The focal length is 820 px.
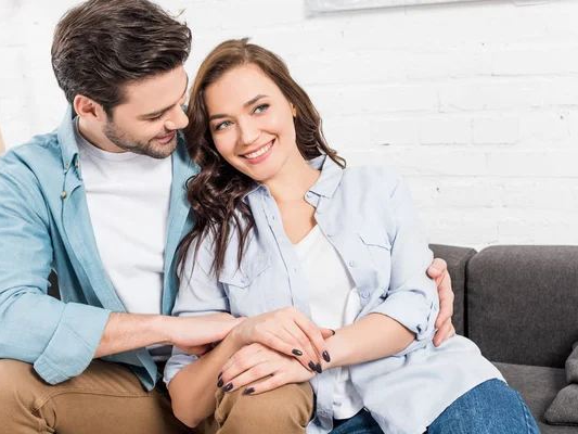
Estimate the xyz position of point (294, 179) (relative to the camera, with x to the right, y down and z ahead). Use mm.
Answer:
(12, -86, 1870)

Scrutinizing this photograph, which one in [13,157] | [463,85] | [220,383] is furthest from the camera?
[463,85]

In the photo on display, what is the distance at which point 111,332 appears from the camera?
1.61 metres

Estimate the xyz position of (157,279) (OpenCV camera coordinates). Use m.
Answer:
(-0.29, 0.14, 1.83)

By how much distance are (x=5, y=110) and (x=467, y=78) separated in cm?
163

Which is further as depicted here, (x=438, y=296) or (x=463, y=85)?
(x=463, y=85)

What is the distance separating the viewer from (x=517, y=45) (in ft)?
7.96

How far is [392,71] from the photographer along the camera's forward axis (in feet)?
8.38

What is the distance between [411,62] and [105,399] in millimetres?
1415

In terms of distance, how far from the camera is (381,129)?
2.59m

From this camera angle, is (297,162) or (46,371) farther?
(297,162)

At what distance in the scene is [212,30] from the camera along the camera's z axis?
8.89 ft

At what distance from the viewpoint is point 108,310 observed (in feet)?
5.30

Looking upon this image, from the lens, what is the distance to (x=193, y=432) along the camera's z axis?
70.6 inches

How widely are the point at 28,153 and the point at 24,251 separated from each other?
0.76ft

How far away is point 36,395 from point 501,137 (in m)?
1.57

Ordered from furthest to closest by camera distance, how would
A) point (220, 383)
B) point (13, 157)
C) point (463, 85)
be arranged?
point (463, 85)
point (13, 157)
point (220, 383)

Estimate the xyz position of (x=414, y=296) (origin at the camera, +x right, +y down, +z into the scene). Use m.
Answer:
(0.26, 0.17, 1.71)

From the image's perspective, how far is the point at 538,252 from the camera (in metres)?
2.14

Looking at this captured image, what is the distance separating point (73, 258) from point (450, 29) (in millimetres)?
1353

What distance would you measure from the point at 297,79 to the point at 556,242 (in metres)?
0.96

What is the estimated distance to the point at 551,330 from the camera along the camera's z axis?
210cm
